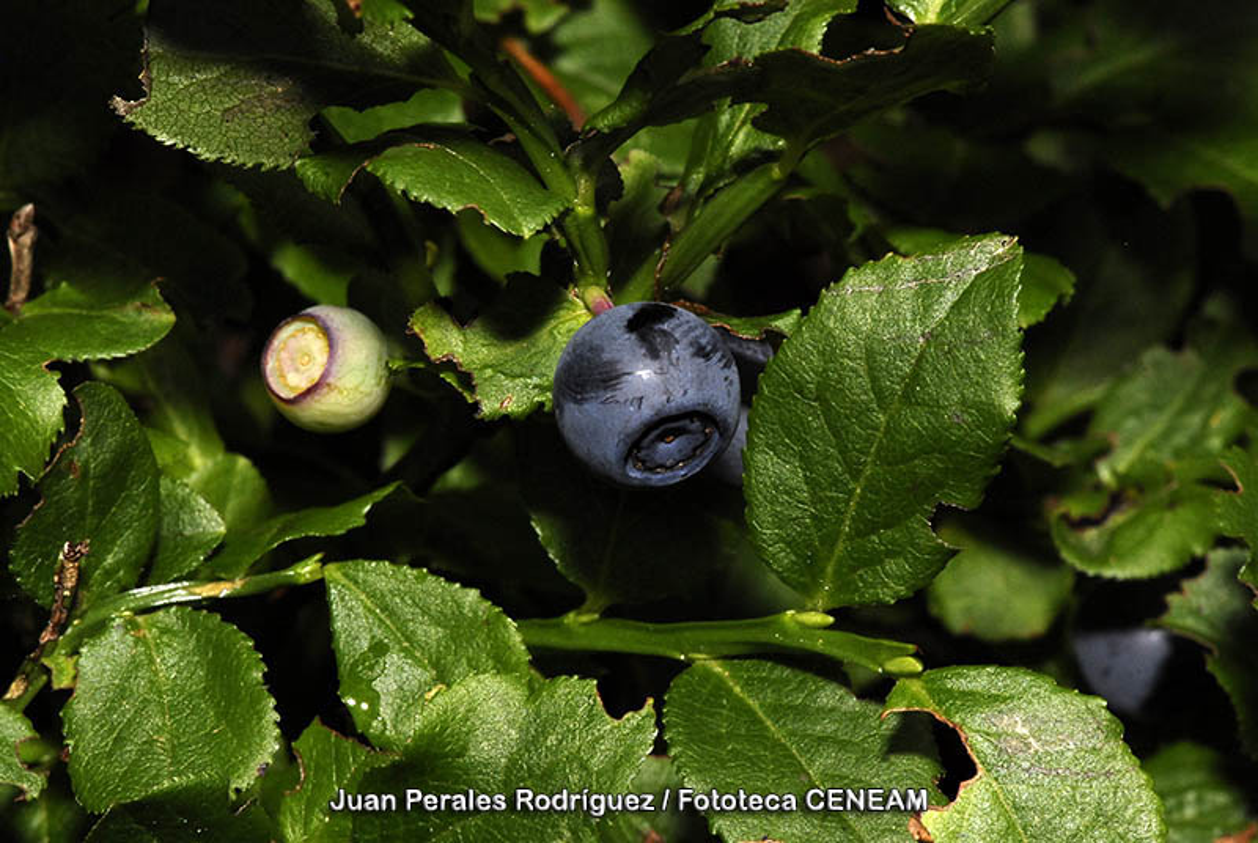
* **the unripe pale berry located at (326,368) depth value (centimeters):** 8.9
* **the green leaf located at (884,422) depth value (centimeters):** 8.3
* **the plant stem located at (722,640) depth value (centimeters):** 8.7
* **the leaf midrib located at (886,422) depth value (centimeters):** 8.3
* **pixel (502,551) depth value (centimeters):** 9.5
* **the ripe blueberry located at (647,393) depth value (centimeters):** 7.9
